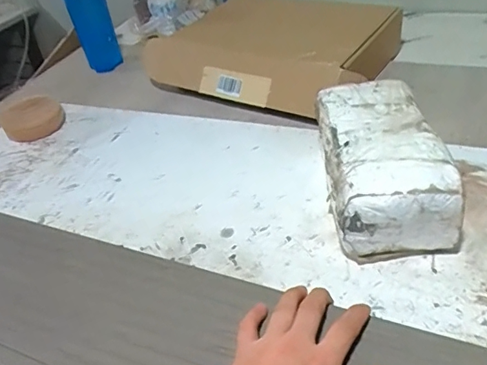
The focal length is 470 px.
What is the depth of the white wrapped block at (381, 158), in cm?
56.2
